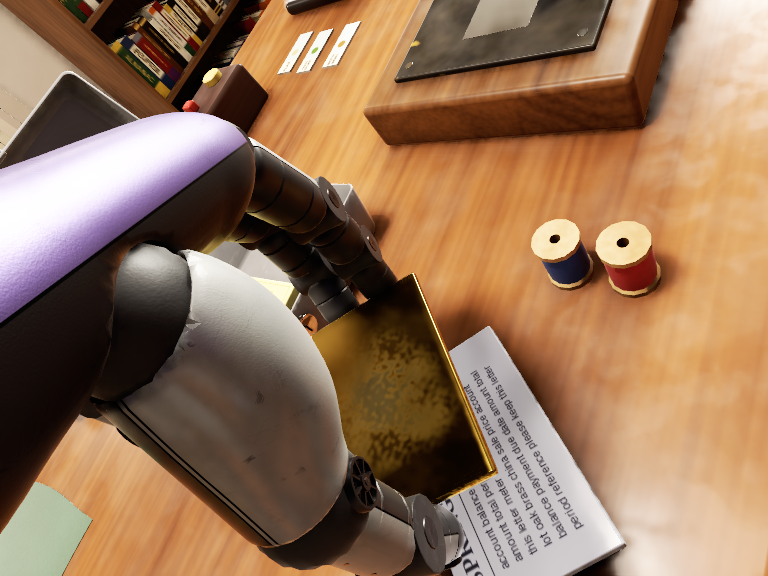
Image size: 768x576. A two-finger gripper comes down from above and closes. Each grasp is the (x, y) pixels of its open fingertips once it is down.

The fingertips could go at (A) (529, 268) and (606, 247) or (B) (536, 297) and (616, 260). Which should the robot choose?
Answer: A

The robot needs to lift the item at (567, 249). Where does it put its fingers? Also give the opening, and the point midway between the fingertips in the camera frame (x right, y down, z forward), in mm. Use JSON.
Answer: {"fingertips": [[561, 316], [575, 216]], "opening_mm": 76, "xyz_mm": [122, -16, 350]}

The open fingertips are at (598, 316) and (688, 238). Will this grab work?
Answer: Yes

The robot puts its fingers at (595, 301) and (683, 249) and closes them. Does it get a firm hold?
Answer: Yes

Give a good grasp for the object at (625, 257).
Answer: [[610, 310], [655, 232]]

